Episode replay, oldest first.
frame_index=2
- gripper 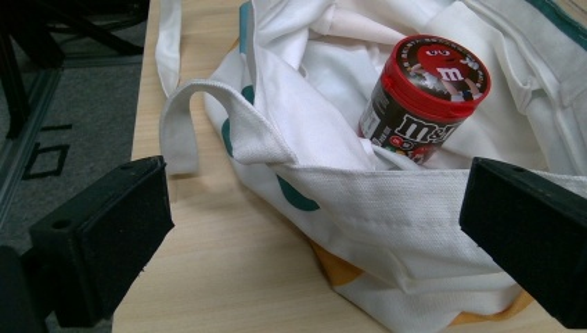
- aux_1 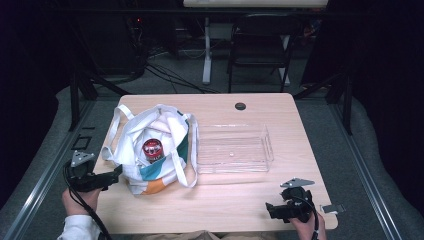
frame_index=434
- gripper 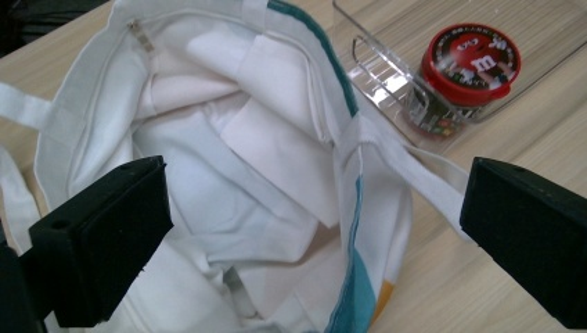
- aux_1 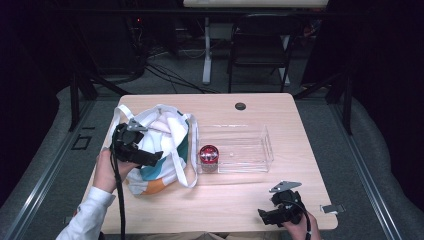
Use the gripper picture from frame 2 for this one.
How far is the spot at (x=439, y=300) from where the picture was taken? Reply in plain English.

I'd estimate 17.8 centimetres.

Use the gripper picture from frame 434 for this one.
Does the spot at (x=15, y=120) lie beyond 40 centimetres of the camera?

no

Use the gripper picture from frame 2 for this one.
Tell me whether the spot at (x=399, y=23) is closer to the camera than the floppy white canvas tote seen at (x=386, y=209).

no

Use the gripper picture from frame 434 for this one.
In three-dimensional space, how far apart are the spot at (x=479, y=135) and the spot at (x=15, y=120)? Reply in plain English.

Roughly 37.6 centimetres.

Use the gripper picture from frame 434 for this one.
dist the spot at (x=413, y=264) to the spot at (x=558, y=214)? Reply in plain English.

Close to 20.2 centimetres.

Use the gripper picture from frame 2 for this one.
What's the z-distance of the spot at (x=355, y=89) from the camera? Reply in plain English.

Its depth is about 28.1 centimetres.

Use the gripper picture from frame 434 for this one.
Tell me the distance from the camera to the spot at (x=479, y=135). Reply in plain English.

That's 28.3 centimetres.

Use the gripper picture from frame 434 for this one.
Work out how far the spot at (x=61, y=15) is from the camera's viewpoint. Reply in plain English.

I'd estimate 110.6 centimetres.

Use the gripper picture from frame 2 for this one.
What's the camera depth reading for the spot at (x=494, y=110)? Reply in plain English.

The camera is 25.0 centimetres from the spot at (x=494, y=110).

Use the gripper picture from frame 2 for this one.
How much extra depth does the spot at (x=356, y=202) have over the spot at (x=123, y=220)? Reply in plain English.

by 6.3 centimetres

